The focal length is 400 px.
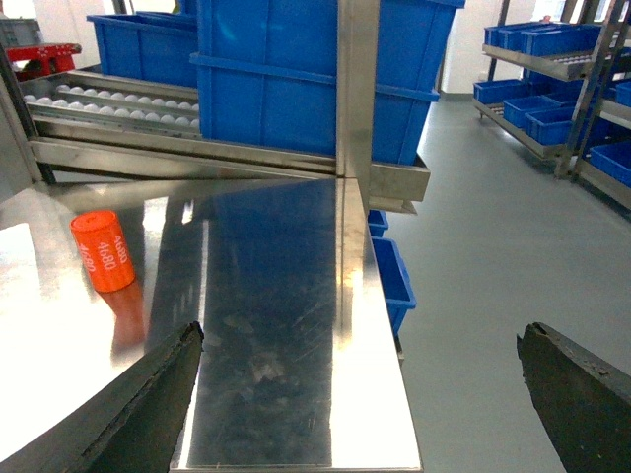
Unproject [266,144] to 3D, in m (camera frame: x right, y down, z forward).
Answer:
(-0.116, -0.212, 0.827)

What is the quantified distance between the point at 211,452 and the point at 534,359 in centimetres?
26.8

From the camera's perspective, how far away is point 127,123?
91.2cm

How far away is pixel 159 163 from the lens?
0.759 metres

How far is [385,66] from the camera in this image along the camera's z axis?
0.737 meters

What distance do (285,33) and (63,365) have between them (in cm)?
63.7

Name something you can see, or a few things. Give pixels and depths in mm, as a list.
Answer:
- capacitor (102,250): 424 mm

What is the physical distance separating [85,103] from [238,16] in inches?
21.83

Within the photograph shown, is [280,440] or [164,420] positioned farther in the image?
[280,440]

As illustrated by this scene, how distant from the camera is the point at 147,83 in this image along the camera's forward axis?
1.150 metres

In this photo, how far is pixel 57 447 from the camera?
0.064m

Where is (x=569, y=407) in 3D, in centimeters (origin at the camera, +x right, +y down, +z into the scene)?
(5.1, 3.3, 8.1)

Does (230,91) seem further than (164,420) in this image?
Yes

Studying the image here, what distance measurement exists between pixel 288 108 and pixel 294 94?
0.031 metres

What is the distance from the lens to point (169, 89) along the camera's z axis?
1139mm

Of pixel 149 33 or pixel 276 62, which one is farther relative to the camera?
pixel 149 33

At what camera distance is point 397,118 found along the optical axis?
0.785 m

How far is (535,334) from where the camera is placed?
3.62 inches
